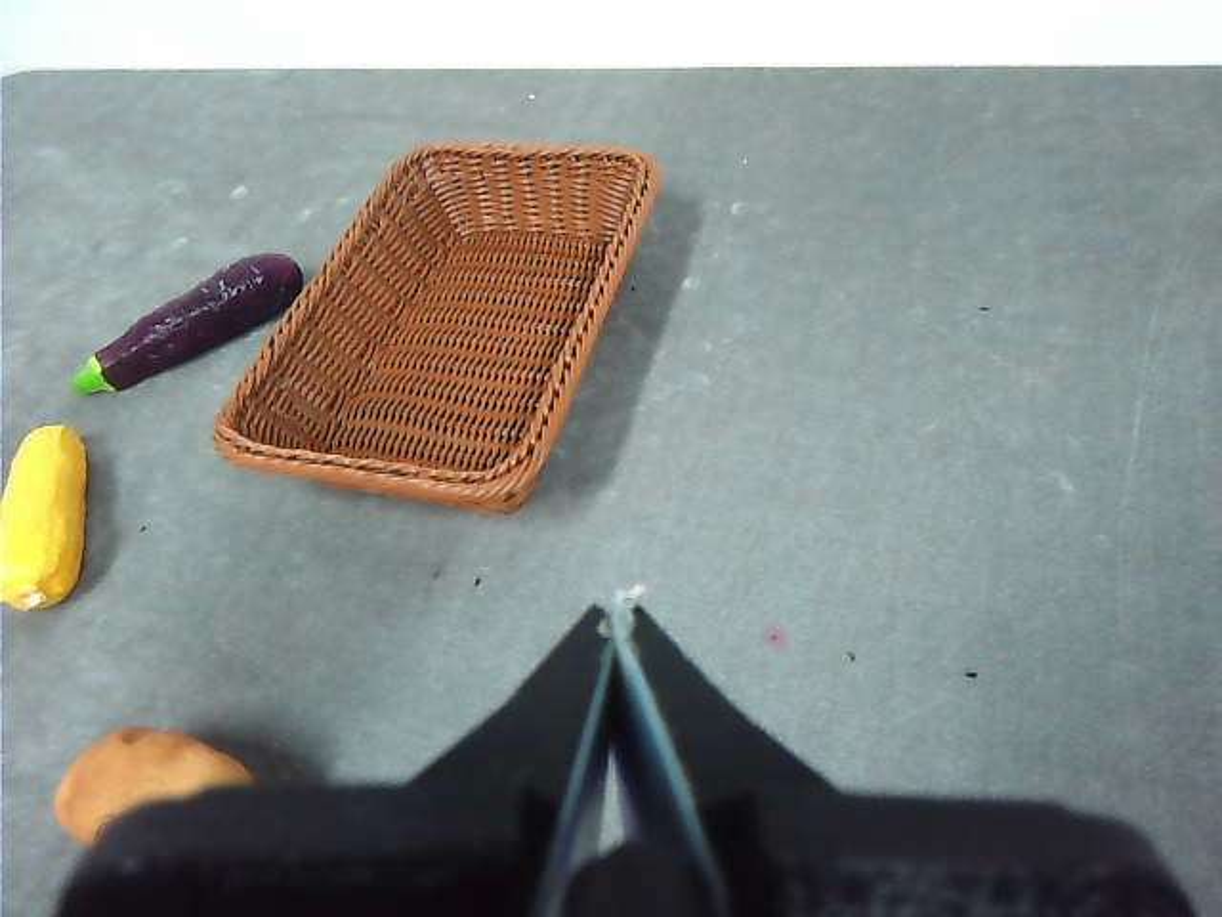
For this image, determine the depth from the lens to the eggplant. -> 0.581 meters
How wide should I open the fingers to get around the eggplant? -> 0.039 meters
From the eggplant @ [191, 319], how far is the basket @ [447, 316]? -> 0.173 meters
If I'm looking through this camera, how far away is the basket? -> 0.573 meters
